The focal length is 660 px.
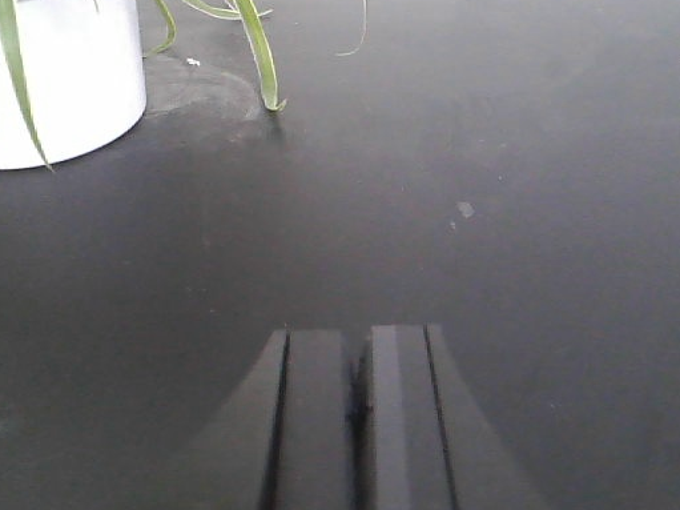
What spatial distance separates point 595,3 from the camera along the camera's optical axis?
59.6 cm

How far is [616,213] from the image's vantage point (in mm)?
359

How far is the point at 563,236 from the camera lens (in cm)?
34.8

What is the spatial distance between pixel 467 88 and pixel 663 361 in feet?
0.868

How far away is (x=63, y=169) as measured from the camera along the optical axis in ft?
1.373

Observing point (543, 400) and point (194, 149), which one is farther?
point (194, 149)

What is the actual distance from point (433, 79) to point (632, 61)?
15.6 centimetres

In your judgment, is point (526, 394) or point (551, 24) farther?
point (551, 24)

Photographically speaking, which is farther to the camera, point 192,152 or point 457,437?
point 192,152

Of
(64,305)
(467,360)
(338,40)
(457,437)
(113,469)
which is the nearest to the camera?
(457,437)

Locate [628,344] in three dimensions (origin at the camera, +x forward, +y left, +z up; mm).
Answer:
(290, -127, -39)

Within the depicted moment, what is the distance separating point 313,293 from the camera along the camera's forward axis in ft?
1.069

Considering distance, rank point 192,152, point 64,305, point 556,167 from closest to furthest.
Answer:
1. point 64,305
2. point 556,167
3. point 192,152

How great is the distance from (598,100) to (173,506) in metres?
0.452

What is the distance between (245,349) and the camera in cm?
30.1

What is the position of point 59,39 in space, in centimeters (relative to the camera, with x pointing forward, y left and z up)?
(37.3, 16.0, 12.3)

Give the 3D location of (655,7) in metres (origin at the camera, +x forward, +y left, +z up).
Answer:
(0.581, -0.287, 0.225)

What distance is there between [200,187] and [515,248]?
19.0 centimetres

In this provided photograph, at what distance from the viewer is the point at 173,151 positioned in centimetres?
43.1

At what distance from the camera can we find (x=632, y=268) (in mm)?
327

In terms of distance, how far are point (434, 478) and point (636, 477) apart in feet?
0.636

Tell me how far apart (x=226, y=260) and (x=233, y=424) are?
25.8cm

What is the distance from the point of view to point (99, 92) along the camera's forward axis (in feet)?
1.348
